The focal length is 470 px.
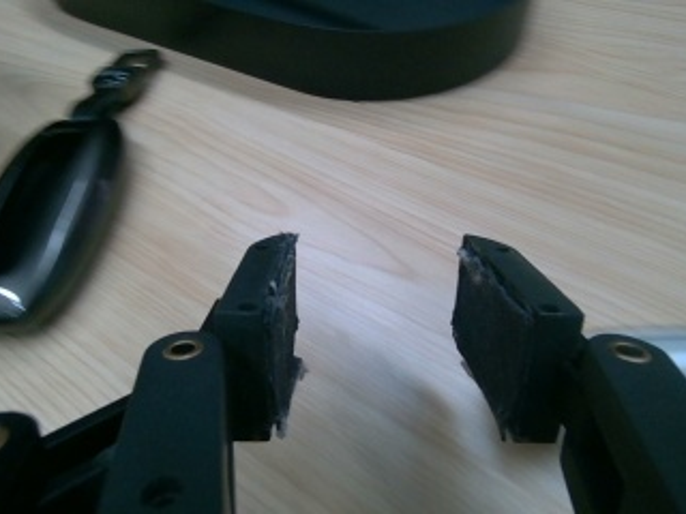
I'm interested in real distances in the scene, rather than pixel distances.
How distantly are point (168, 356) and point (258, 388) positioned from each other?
0.015 m

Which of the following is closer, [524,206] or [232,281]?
[232,281]

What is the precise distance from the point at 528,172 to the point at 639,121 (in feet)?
0.188

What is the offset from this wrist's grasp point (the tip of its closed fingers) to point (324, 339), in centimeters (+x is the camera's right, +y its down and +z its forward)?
(-1.3, 1.4, 1.8)

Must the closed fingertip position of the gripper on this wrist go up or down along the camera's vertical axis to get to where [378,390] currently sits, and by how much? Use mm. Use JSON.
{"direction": "down", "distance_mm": 26}

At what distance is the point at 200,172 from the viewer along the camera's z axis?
6.82 inches

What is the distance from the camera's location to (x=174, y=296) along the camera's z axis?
0.460 feet

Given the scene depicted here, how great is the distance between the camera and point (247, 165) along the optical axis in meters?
0.174

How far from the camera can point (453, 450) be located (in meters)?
0.111

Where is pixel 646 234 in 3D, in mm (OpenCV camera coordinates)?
(97, -7, 148)

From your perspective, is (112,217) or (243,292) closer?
(243,292)

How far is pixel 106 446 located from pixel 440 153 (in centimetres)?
14.6

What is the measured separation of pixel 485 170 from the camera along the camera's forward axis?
0.169 metres

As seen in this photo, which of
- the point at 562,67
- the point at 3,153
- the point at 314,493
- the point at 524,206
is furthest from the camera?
the point at 562,67

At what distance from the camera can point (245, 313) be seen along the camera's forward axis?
7.2cm

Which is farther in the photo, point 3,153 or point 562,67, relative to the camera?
point 562,67

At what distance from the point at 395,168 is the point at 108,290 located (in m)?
0.105

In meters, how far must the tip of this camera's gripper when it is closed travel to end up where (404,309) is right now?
0.025

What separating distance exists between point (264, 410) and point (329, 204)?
9.6 cm

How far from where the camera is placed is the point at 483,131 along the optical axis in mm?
181

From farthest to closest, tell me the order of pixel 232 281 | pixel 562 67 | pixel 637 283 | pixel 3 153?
pixel 562 67 > pixel 3 153 > pixel 637 283 > pixel 232 281

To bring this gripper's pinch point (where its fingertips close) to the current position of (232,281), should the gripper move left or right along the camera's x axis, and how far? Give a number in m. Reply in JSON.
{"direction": "left", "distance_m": 0.028}

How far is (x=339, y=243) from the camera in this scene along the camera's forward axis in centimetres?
15.1

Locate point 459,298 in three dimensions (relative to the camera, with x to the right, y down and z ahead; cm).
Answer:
(2.6, 0.9, 10.5)

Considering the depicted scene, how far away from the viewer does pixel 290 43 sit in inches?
7.29

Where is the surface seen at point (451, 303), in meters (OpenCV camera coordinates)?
(0.031, 0.013, 0.135)

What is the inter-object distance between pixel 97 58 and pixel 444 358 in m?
0.218
